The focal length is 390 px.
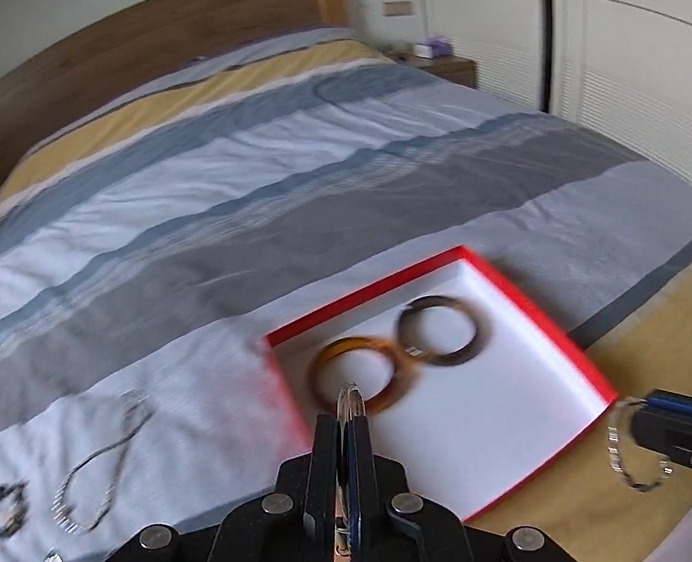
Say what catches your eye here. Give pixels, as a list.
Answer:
- chain (99, 477)
- bead bracelet (6, 507)

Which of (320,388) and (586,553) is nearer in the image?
(586,553)

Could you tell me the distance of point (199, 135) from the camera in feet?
2.836

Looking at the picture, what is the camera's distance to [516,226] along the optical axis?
1.384 feet

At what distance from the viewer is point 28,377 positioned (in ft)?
1.180

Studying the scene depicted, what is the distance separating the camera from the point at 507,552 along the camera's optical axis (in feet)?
0.186

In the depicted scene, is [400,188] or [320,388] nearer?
[320,388]

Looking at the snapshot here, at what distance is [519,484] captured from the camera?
0.199 m

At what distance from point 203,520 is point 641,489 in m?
0.324

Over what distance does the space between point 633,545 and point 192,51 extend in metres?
1.851

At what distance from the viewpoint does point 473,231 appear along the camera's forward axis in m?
0.421

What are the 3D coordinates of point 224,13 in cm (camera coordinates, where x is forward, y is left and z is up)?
(130.8, 49.7, 115.0)

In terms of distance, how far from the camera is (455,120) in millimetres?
708

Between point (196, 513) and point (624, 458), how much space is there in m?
0.323

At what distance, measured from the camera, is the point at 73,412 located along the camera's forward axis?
0.308 meters

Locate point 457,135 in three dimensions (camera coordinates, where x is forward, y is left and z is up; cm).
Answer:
(64.3, -19.7, 26.3)

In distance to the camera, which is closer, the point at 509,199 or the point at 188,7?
the point at 509,199

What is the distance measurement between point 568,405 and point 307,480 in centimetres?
26.0
